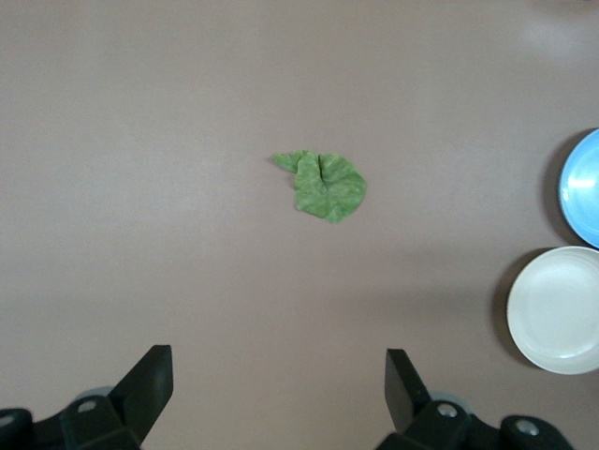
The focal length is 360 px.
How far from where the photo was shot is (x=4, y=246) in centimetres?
56.2

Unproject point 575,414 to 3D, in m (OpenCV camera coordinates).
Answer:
(0.442, 0.301, 0.584)

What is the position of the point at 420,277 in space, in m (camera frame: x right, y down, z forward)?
(0.187, 0.077, 0.572)

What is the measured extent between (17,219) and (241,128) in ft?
1.240

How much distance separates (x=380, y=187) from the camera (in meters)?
0.565

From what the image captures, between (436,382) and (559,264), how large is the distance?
26.8cm

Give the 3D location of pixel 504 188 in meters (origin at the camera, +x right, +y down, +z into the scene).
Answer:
(0.317, -0.063, 0.567)

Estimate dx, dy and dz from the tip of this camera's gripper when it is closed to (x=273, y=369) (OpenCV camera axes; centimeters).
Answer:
(-3.5, 16.2, 41.2)

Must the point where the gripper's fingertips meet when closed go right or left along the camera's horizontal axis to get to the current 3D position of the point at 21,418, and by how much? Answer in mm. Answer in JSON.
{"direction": "left", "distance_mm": 69}

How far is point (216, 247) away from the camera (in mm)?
567

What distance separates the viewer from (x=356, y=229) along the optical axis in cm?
56.8

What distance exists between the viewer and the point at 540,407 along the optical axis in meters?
0.583

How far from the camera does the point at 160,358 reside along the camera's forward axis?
139 millimetres

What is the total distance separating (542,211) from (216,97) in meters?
0.540

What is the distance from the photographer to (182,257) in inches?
22.30

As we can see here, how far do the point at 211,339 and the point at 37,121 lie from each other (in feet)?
1.413

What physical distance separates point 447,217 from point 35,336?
67.8 centimetres

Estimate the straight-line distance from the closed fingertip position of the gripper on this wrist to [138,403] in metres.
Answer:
0.062

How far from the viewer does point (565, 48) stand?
55.9 cm

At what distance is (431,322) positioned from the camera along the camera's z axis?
57.6 cm

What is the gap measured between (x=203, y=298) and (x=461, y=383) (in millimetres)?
436

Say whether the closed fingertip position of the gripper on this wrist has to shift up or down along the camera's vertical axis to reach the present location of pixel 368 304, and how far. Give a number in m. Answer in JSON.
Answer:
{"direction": "down", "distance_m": 0.056}
